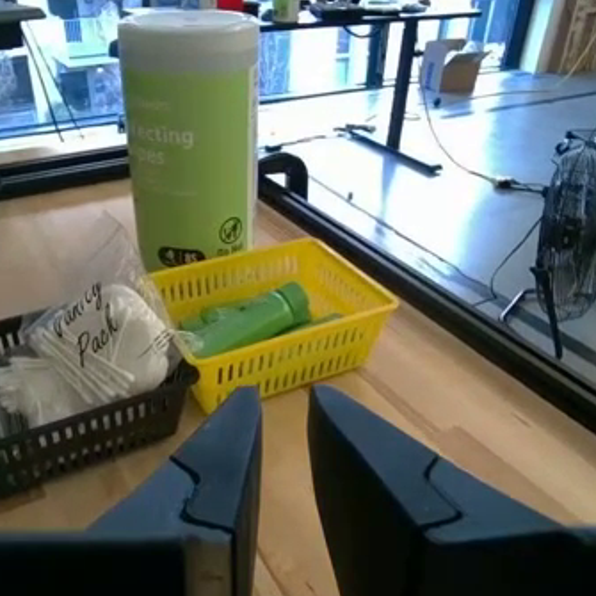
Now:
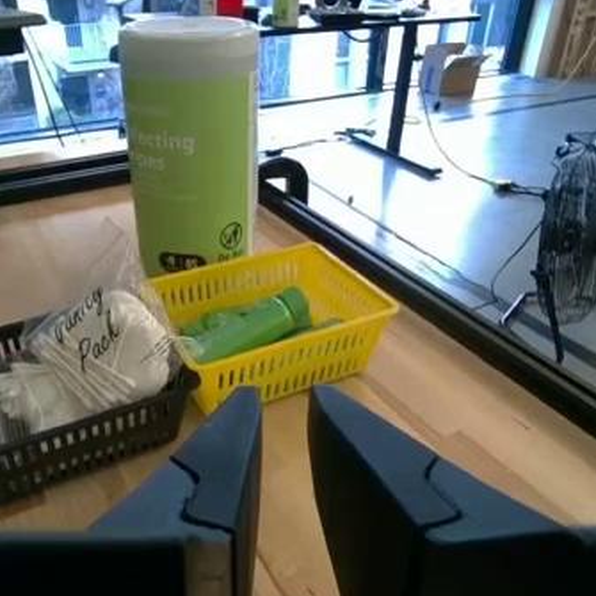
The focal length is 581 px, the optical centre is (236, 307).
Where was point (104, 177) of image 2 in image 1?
[103, 171]
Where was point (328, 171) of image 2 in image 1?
[327, 167]
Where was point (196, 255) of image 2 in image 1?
[195, 249]
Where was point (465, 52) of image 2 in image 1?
[465, 48]
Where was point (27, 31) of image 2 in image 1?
[26, 25]
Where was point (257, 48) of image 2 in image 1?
[257, 43]
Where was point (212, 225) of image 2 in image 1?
[211, 219]
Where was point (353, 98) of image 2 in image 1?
[353, 94]
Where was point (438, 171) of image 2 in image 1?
[438, 168]
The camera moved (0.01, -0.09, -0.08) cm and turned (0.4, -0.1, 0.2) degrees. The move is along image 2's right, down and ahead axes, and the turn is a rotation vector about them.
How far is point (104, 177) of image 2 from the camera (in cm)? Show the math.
In image 1: (103, 171)
Lens distortion: small
Without the rotation = (103, 171) rotated by (-0.4, 0.1, -0.2) degrees = (104, 176)
Shift in y = 176 - 177 = -1 px, too small to triangulate
Depth ≈ 73.2 cm
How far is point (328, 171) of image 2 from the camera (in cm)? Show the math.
In image 1: (327, 167)
Lens distortion: small
Without the rotation = (327, 167) rotated by (-0.4, 0.1, -0.2) degrees = (327, 171)
Shift in x = 327 - 328 = -1 px, too small to triangulate
Depth ≈ 320.6 cm
